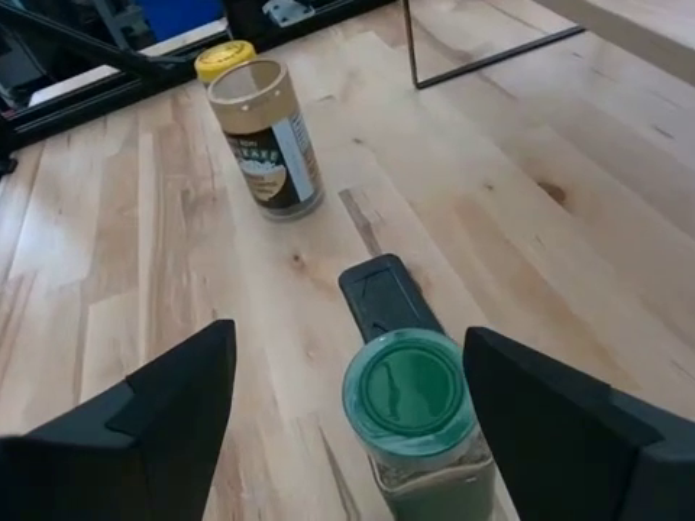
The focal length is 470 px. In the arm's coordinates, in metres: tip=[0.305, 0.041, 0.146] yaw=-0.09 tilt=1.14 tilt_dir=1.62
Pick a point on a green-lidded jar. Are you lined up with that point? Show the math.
Green-lidded jar: at (411, 410)
Where the gripper would land if lowered straight down: (392, 431)
Offset right in the image ~ 0.006 m
Offset up in the image ~ 0.007 m
Image right, in the arm's axes = (cos(yaw), sin(yaw)) = (cos(-0.09), sin(-0.09)) = (0.996, -0.090)
Image up, in the arm's axes = (-sin(yaw), cos(yaw)) = (0.090, 0.996)
Move = offset right * image right + offset up * image up = 0.006 * (0.996, -0.090) + 0.007 * (0.090, 0.996) = (0.007, 0.006) m
Target = tip + move = (0.305, 0.041) + (0.007, 0.006) = (0.312, 0.047) m
Length of the move = sqrt(0.007**2 + 0.006**2) = 0.009 m
Lined up (within 0.02 m)? 0.009 < 0.02, so yes
